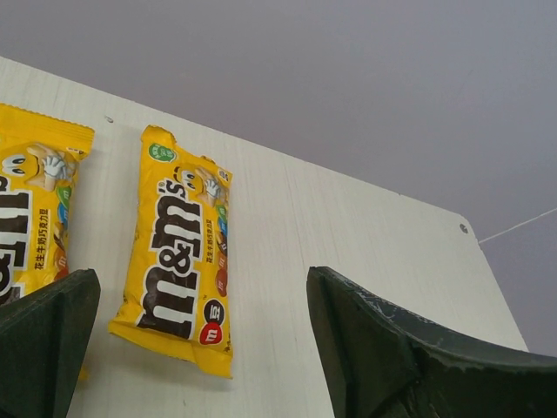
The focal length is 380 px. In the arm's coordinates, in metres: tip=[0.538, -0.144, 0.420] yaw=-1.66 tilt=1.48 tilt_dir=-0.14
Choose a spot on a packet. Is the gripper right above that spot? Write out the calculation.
Packet: pixel (172, 318)
Spot straight below the gripper: (178, 298)
Offset right in the picture ≈ -0.001 m
Offset up in the picture ≈ -0.008 m
Picture right, in the arm's axes = (cos(yaw), sin(yaw)) = (cos(-1.66), sin(-1.66)) = (-0.089, -0.996)
Picture up, in the arm's axes = (-sin(yaw), cos(yaw)) = (0.996, -0.089)
Move = offset right × picture right + offset up × picture up = -0.001 × (-0.089, -0.996) + (-0.008) × (0.996, -0.089) = (-0.008, 0.002) m
New position = tip + move = (0.538, -0.144) + (-0.008, 0.002) = (0.530, -0.142) m
Length of the move = √((-0.008)² + 0.002²) = 0.008 m
Lined up (within 0.02 m)? 0.008 < 0.02, so yes
